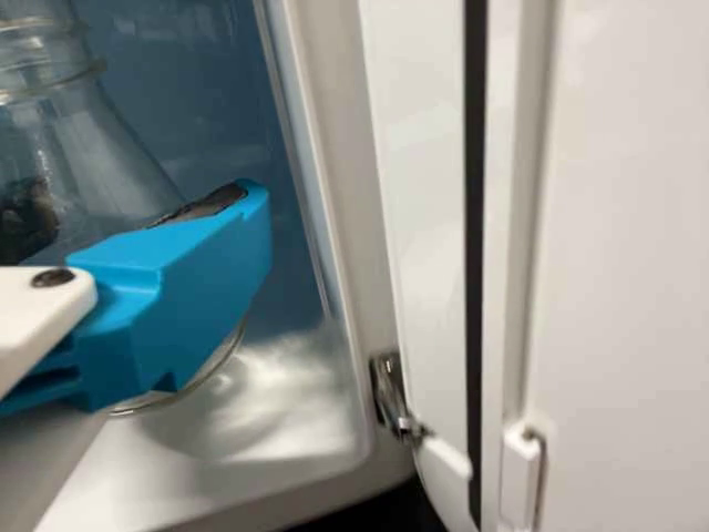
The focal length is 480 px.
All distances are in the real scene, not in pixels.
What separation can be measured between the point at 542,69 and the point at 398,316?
0.263 feet

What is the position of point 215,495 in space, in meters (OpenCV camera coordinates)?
(-0.051, 0.086, 0.184)

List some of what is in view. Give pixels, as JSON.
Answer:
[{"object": "flask", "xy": [79, 133]}]

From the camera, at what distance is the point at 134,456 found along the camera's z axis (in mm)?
205

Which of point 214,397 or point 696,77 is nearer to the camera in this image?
point 696,77

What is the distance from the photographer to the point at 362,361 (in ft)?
0.532

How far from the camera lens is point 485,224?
0.095 m

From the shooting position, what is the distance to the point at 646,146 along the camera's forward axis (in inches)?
2.76

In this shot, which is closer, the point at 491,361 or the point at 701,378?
the point at 701,378

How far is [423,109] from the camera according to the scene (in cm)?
9.6

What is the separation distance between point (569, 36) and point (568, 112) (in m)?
0.011

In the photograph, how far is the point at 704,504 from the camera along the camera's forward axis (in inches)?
3.50

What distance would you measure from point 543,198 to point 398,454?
0.132m

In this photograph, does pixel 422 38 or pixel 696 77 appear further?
pixel 422 38

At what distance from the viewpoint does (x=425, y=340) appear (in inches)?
5.19

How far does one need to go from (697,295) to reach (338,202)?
0.268ft

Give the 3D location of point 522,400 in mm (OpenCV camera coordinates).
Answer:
(41, 32, 116)

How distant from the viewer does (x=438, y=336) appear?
12.5cm
